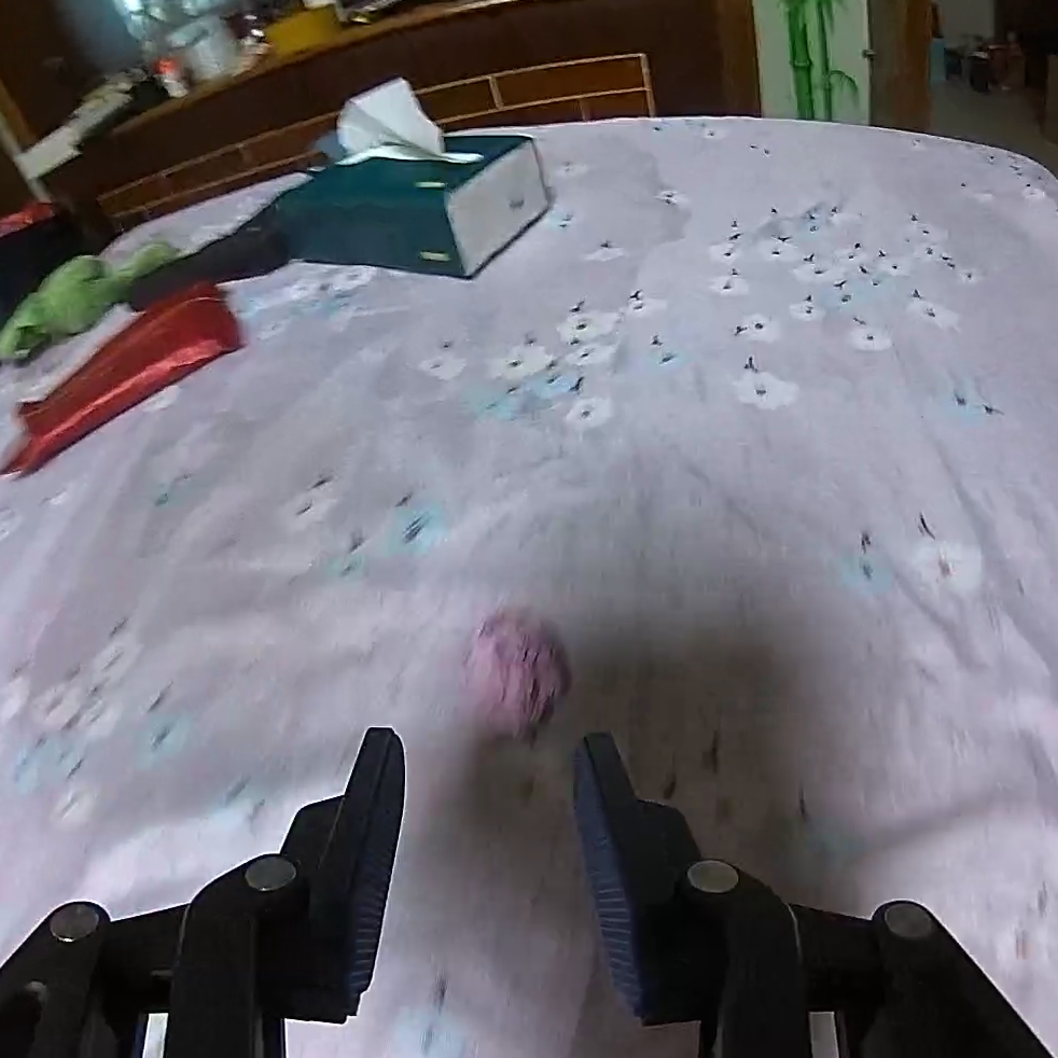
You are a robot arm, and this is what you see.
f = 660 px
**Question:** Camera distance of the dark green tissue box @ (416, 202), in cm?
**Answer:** 29 centimetres

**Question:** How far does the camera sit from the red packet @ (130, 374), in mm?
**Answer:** 336 millimetres

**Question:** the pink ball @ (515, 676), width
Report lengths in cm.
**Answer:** 3 centimetres

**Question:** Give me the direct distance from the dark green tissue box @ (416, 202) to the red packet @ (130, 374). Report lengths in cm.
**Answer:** 19 centimetres

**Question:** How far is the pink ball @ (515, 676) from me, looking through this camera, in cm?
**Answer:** 17 centimetres

